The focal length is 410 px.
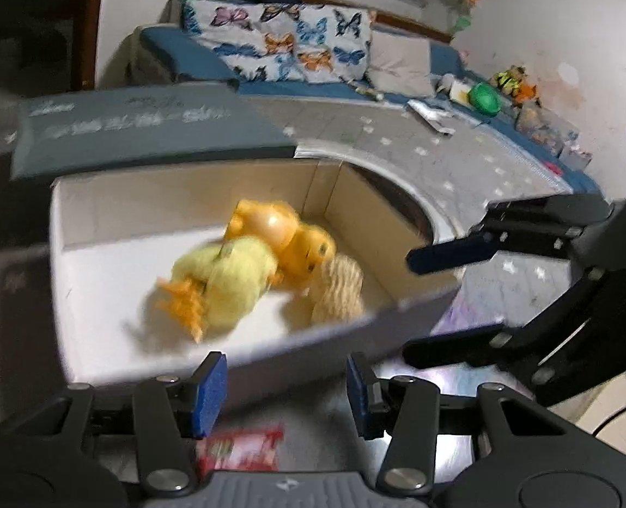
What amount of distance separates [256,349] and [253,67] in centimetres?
182.8

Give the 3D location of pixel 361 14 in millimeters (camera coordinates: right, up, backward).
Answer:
(304, 1408, -2082)

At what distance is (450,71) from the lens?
9.008 feet

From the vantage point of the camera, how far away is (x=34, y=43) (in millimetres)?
2356

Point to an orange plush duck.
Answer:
[285,240]

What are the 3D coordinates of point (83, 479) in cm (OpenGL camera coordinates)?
(-3.6, -3.6, -4.9)

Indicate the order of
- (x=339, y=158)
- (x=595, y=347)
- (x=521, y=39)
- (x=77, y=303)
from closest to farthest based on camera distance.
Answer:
(x=595, y=347)
(x=77, y=303)
(x=339, y=158)
(x=521, y=39)

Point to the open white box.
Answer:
(61,272)

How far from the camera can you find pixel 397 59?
2.361 metres

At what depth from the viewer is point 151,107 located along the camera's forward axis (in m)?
0.389

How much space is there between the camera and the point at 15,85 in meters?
2.047

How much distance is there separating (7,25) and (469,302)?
3.663 meters

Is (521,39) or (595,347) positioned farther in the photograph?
(521,39)

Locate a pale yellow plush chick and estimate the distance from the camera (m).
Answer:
(225, 283), 0.250 m

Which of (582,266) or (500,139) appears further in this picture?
(500,139)

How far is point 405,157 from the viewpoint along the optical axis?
0.629 meters

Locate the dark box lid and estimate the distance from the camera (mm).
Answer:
[149, 134], 341 mm

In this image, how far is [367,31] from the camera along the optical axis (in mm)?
2151

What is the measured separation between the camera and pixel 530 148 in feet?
7.378

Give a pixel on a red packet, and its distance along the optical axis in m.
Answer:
(241,449), 0.194 m

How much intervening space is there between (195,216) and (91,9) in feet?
6.016

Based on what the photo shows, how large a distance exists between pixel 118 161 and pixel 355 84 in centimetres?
207.7
